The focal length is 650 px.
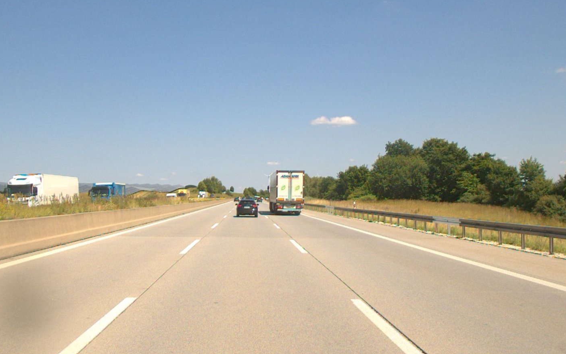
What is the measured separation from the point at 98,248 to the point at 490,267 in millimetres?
11433

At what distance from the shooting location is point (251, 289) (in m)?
11.2

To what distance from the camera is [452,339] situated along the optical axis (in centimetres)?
726

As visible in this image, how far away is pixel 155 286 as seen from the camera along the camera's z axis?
1135cm

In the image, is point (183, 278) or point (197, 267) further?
point (197, 267)

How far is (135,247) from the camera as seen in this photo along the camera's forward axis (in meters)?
20.5

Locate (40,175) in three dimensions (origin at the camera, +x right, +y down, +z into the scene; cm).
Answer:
(-2370, -14, 6298)

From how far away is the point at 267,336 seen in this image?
7355 millimetres

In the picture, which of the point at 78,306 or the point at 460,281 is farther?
the point at 460,281

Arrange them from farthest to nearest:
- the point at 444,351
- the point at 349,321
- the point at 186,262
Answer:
1. the point at 186,262
2. the point at 349,321
3. the point at 444,351

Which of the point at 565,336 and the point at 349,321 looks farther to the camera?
the point at 349,321

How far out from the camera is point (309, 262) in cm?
1589

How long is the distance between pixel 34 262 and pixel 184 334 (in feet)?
29.9

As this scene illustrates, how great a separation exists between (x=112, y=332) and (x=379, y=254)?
485 inches

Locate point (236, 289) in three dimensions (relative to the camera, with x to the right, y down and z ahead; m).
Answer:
(-0.81, 1.84, 11.15)

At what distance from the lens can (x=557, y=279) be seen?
43.4 ft

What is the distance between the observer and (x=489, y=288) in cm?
1166

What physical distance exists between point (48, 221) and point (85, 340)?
1368cm

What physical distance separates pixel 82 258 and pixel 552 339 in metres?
12.1

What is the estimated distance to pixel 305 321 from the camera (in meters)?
8.25

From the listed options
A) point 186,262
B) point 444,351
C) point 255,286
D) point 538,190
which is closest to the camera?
point 444,351

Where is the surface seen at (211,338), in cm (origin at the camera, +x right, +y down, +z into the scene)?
(-80, 171, 717)

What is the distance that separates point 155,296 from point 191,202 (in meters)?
67.0
